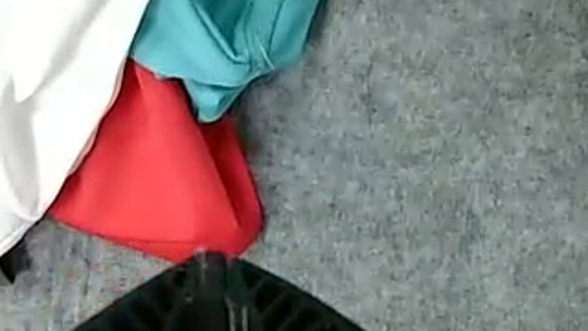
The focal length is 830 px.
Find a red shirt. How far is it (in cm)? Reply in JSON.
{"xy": [162, 177], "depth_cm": 25.1}
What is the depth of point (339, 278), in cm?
27.5
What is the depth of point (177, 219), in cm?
25.2
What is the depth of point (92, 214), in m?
0.257
